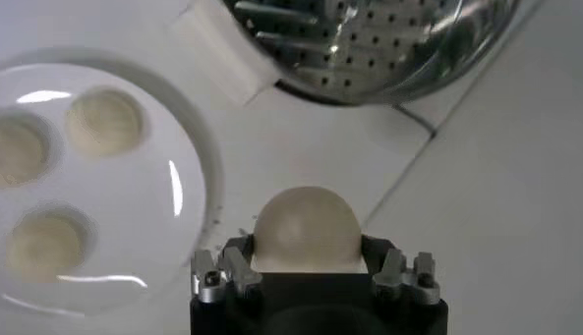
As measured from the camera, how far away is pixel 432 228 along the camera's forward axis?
59.0 centimetres

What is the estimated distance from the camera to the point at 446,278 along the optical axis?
625 mm

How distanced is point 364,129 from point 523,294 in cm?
53.4

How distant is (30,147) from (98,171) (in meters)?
0.081

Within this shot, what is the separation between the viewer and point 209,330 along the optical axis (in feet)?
0.428

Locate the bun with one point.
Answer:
(306, 230)

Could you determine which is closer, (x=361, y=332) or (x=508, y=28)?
(x=361, y=332)

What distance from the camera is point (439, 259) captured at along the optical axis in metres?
0.610

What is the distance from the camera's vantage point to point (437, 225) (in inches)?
23.28

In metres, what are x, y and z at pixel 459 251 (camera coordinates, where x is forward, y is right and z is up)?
(0.618, 0.325, -0.161)

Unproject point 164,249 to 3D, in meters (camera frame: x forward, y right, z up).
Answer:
(0.469, -0.185, -0.119)

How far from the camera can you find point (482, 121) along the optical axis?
571mm

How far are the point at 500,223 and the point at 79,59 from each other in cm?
76.0

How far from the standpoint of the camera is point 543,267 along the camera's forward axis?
0.684m

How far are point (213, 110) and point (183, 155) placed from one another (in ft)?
0.251

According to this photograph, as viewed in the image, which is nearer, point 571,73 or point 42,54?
point 42,54

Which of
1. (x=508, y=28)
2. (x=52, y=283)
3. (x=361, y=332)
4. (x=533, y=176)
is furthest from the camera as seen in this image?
(x=533, y=176)

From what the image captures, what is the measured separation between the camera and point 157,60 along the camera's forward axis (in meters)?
0.424
